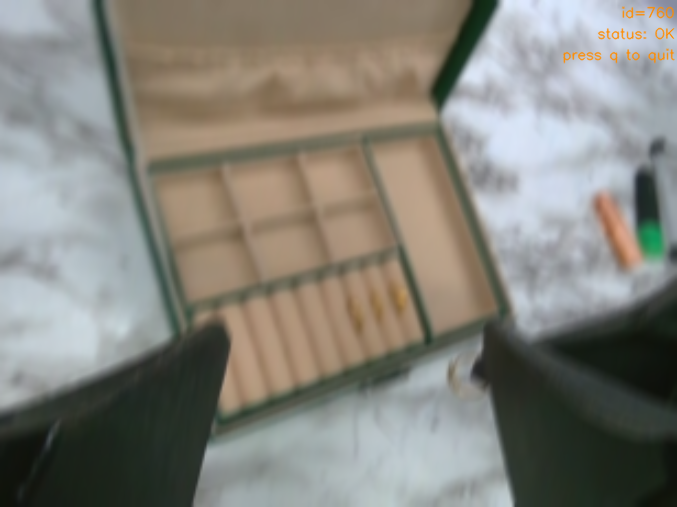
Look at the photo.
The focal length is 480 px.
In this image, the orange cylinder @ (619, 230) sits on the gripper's right.
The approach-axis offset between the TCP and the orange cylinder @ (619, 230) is 27.0 cm.
